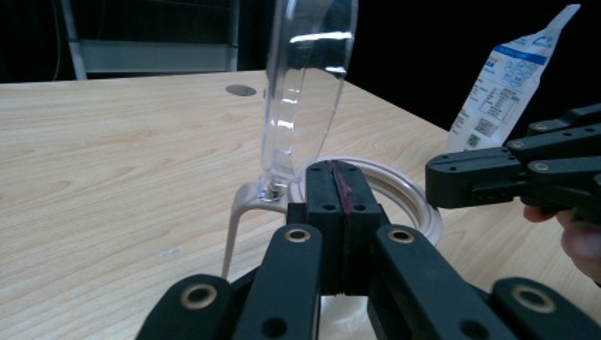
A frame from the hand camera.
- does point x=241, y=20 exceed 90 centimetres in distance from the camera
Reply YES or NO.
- YES
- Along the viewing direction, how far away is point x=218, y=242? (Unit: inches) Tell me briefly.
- The camera sees point x=218, y=242 at a depth of 9.2 inches.
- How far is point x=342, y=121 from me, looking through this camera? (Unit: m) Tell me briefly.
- The distance from the camera to point x=342, y=121 is 0.470 metres.
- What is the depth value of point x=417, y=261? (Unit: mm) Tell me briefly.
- Point x=417, y=261 has a depth from the camera of 62 millimetres.
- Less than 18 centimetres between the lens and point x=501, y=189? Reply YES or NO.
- YES
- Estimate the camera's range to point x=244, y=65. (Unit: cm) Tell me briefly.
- From the viewpoint of this photo, point x=244, y=65 is 178.2 centimetres away.
